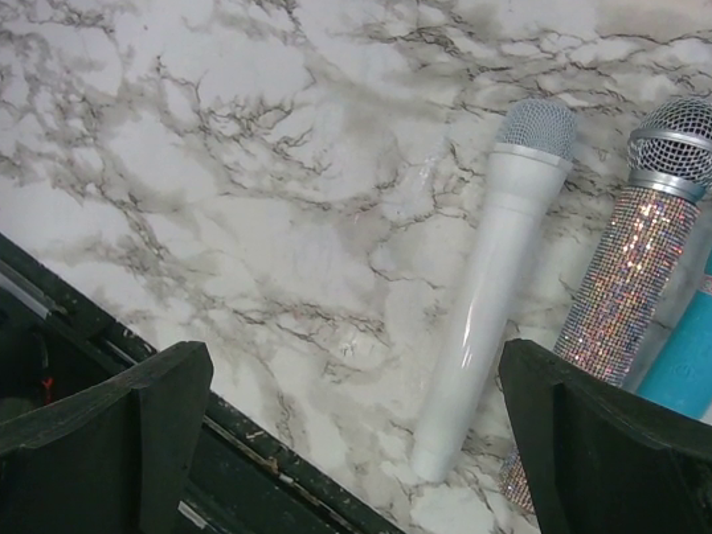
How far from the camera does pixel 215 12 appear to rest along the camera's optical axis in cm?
43.2

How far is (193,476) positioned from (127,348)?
5.06 inches

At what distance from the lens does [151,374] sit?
0.114 m

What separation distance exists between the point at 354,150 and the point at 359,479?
0.232m

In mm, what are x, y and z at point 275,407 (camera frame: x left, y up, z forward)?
(60, -106, 389)

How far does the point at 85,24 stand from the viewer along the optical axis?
19.48 inches

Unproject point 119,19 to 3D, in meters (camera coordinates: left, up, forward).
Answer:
(0.211, 0.222, 0.477)

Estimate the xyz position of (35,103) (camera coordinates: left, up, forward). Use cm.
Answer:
(31.2, 15.9, 51.8)

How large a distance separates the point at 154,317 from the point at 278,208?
0.489 feet

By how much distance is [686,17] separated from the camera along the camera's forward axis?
0.956ft

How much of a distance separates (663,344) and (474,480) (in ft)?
0.466

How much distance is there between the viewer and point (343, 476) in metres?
0.363

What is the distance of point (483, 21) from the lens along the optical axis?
340mm

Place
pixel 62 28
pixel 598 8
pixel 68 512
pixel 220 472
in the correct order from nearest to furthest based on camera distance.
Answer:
1. pixel 68 512
2. pixel 598 8
3. pixel 220 472
4. pixel 62 28

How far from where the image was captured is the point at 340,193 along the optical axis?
0.376 m

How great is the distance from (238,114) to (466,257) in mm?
215

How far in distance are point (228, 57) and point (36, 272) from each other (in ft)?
0.937

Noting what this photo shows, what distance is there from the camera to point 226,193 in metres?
0.418

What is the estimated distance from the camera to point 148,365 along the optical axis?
4.74 inches

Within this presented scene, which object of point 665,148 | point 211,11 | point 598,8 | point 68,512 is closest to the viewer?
point 68,512

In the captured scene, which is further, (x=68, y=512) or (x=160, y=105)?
(x=160, y=105)

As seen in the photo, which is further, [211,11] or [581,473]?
[211,11]
